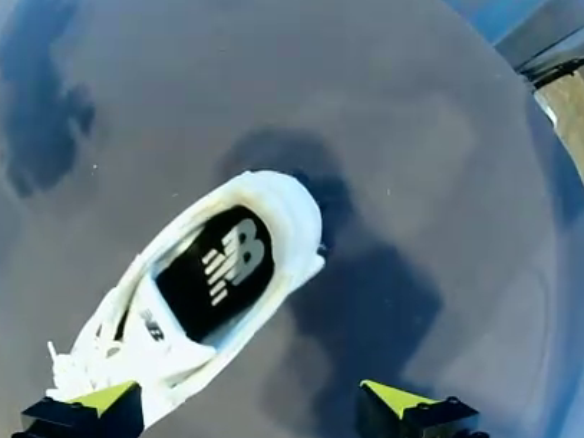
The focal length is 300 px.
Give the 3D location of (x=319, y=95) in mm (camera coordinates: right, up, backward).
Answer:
(25, 106, -245)

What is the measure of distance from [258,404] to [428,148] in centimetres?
27.3

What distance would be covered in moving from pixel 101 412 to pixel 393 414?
0.273 ft

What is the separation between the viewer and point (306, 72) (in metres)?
0.25

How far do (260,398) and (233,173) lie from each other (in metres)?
0.20

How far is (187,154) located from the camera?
240mm

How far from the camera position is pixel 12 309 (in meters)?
0.23

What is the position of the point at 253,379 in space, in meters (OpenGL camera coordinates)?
(-0.031, -0.138, -0.234)

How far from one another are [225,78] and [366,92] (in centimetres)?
12.1

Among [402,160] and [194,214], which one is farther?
[402,160]

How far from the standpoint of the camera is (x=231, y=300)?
0.635 ft

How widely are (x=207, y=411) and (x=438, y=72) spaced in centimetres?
39.3

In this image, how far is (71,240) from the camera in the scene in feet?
0.77

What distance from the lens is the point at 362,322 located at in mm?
239

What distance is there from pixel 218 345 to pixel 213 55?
0.792 feet

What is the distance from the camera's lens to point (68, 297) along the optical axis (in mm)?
232

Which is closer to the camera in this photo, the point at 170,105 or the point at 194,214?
the point at 194,214

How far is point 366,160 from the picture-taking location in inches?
9.61

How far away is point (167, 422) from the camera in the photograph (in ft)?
0.75

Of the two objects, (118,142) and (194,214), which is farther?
(118,142)

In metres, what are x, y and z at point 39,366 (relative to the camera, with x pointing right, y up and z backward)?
(-0.288, -0.159, -0.226)
